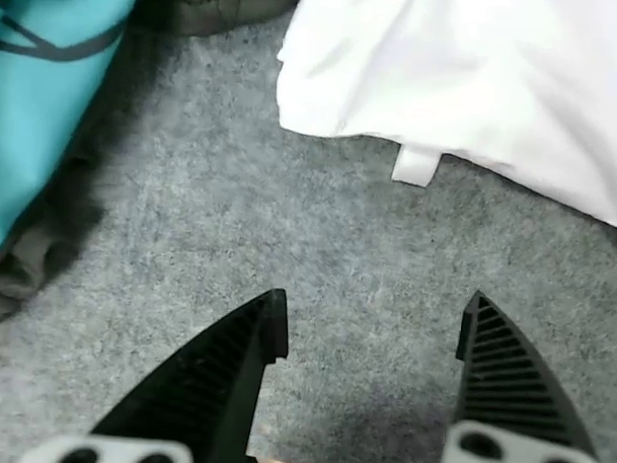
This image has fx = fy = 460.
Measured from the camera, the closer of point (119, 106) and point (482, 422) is point (482, 422).
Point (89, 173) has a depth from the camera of 0.181 m.
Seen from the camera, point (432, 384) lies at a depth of 0.206 m.
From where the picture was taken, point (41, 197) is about 0.164 m away.
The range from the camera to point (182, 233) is 0.187 m.
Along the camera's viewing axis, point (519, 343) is 0.104 m out.
